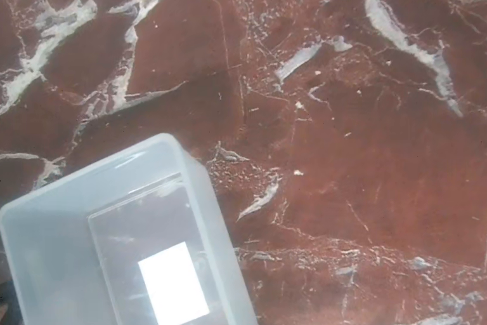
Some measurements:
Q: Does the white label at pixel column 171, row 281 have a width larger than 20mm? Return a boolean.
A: true
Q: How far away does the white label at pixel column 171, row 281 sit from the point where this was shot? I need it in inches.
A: The depth is 11.1in.
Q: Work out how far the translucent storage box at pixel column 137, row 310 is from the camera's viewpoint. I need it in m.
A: Maybe 0.286m.
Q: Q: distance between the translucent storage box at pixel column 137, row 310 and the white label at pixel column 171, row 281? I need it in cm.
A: It comes to 3.0cm.
